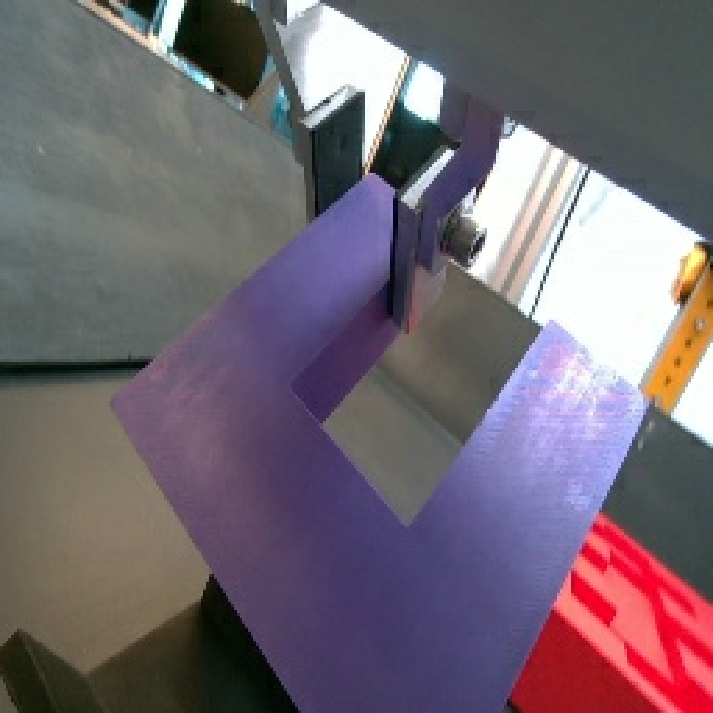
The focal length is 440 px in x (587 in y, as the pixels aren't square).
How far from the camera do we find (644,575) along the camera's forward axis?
377 millimetres

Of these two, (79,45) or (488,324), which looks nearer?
(79,45)

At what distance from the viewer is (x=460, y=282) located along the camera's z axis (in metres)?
0.573

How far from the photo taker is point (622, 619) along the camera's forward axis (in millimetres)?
292

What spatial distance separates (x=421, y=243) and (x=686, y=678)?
0.861 ft

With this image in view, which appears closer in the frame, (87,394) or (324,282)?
(324,282)

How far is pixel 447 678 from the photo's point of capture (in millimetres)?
121

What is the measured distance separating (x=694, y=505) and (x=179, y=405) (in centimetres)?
53.5

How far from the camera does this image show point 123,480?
0.222 metres

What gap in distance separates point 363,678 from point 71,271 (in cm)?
25.3

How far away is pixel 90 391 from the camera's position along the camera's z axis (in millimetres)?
259

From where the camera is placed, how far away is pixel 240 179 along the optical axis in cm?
44.1

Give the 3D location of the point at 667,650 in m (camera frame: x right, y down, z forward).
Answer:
(0.213, 0.148, 0.289)

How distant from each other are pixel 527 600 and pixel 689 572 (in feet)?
1.487

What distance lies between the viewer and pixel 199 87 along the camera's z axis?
41.2cm

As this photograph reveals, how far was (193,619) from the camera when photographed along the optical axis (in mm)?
177

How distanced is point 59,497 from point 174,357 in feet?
0.275

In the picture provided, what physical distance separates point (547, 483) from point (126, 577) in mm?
170

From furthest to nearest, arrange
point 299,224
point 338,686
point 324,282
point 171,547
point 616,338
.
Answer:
point 616,338 → point 299,224 → point 171,547 → point 324,282 → point 338,686

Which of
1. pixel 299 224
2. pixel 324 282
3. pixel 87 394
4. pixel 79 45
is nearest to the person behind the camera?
pixel 324 282

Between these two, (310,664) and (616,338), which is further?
(616,338)

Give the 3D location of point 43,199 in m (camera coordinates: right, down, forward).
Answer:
(-0.187, -0.072, 0.263)

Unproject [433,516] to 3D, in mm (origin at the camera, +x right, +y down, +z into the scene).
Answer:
(27, 39, 142)
